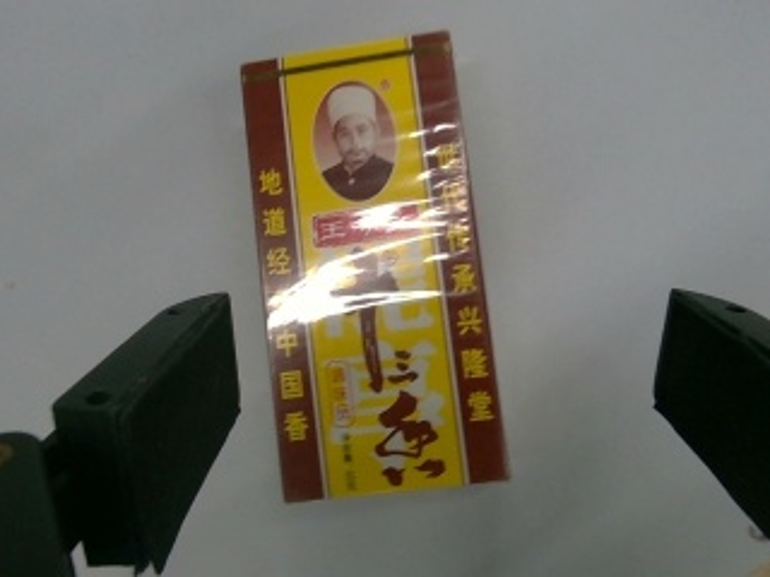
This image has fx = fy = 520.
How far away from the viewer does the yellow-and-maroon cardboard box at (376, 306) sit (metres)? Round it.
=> 0.14 metres
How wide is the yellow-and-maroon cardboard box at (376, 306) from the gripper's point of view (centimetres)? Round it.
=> 6 centimetres
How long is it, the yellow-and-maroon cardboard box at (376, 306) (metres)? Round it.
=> 0.12 metres
